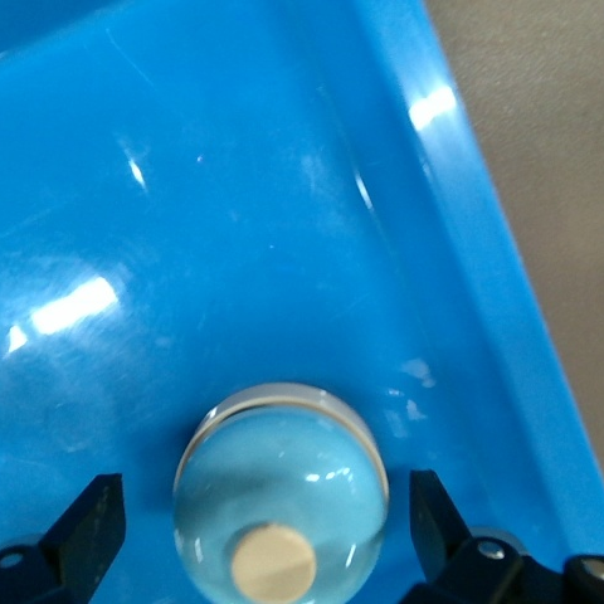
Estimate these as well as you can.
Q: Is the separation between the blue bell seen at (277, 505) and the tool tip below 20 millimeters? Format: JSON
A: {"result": false}
